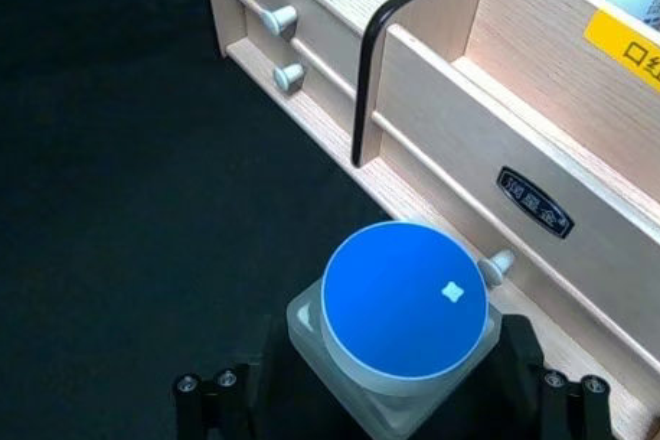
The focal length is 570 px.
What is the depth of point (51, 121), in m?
0.28
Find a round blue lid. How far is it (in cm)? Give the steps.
Position in the image: (402, 290)
Opposite edges: (322, 300), (486, 300)
Apparent size = 486 - 322 = 164 px
Physical size ≈ 5.2 cm
Distance = focal length · physical size / apparent size = 570 · 5.2 / 164 = 18.1 cm
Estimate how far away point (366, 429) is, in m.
0.19
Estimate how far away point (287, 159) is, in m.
0.28
